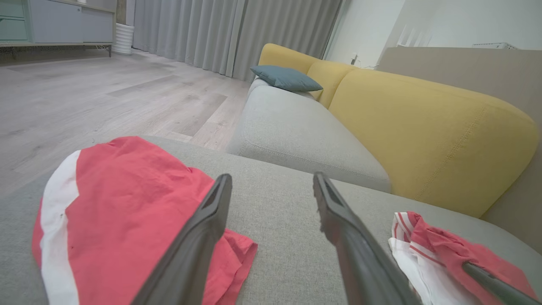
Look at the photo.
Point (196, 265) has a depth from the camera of 0.064 m.
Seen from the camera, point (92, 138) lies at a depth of 0.950 m.
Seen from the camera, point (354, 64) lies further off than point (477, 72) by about 1.225 m.
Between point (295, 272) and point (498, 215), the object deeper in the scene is point (498, 215).
